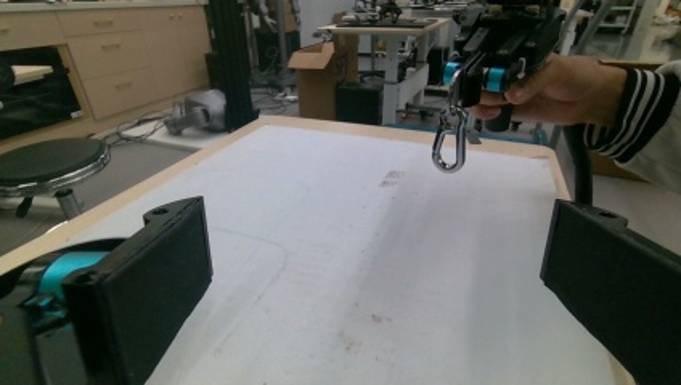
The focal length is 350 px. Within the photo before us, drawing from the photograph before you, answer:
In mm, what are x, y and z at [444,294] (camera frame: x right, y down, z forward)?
(89, 88, 298)

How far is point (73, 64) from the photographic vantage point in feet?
7.510

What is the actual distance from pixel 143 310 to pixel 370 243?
30.9 centimetres

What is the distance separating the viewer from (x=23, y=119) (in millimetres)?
2181

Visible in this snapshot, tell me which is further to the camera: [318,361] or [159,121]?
[159,121]

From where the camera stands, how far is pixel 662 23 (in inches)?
155.88

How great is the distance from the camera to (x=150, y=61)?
9.096 feet

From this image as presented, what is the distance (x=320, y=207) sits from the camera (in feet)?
1.385

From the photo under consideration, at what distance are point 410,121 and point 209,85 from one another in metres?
1.973

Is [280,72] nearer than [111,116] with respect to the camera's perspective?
No

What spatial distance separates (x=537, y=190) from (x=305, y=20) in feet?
12.205

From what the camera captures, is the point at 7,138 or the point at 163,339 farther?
the point at 7,138

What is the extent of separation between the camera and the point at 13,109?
213.2 cm

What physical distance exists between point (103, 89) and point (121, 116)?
0.230 meters

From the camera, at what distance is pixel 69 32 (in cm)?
223.8

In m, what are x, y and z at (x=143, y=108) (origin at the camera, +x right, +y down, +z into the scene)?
(-1.595, -0.680, 2.806)

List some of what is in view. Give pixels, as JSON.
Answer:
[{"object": "silver carabiner", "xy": [448, 141]}]

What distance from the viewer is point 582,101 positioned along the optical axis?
0.314 meters
